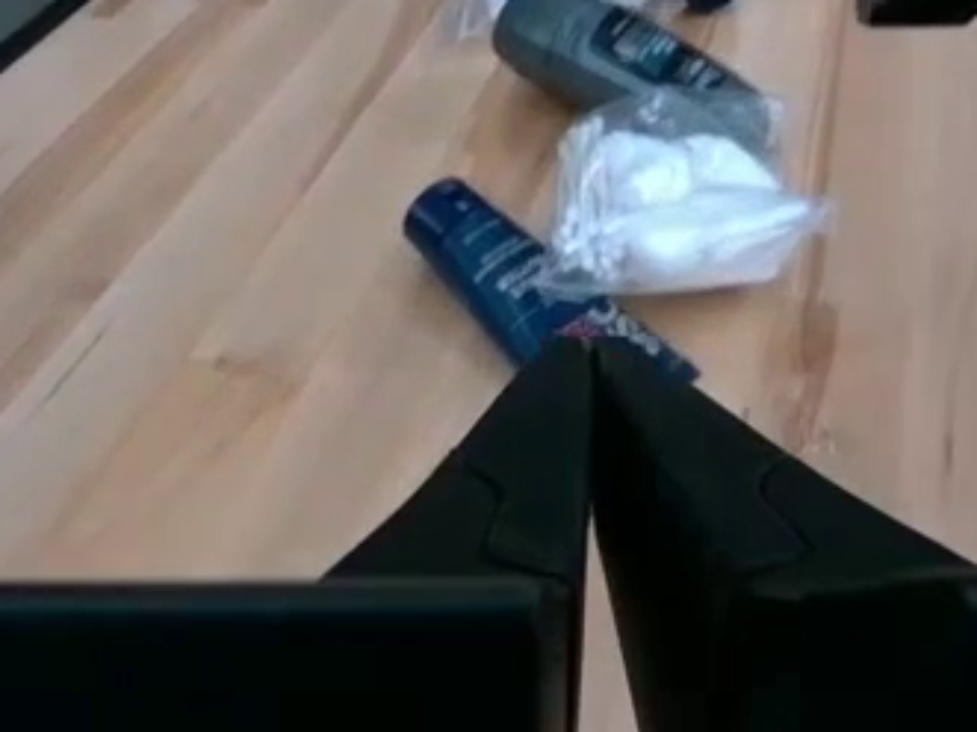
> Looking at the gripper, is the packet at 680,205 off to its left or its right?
Right, judging by the image.
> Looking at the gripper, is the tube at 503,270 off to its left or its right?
Left, judging by the image.
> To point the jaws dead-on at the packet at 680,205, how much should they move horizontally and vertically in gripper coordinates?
You'd move 1.7 in right and 1.8 in down.
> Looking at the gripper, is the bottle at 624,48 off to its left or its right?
Right, judging by the image.
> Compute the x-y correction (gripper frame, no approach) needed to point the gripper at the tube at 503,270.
You'd move 0.5 in left and 2.5 in down.
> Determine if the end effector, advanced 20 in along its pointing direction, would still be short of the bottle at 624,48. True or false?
false
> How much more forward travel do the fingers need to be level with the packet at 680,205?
Close to 7.5 in.
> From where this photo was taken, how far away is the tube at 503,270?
The depth is 11.8 in.
